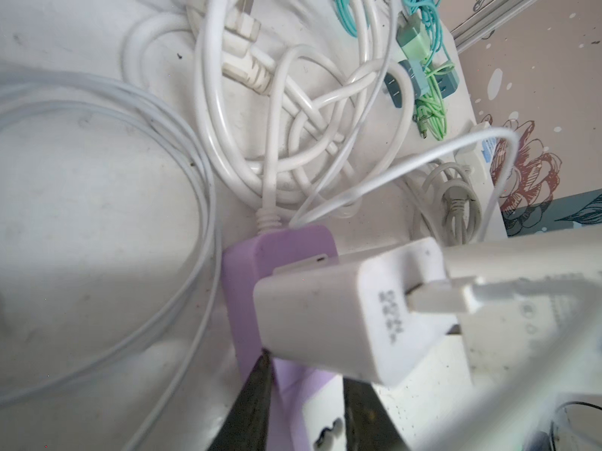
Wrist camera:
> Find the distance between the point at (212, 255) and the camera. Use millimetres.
~120 millimetres
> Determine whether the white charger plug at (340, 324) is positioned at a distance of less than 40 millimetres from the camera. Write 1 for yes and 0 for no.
0
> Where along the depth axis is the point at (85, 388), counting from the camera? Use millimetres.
~85 millimetres
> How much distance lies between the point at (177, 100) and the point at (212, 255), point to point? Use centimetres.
~7.3 centimetres
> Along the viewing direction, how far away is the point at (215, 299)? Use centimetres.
~11.7 centimetres
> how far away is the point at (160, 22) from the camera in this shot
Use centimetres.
~12.7 centimetres
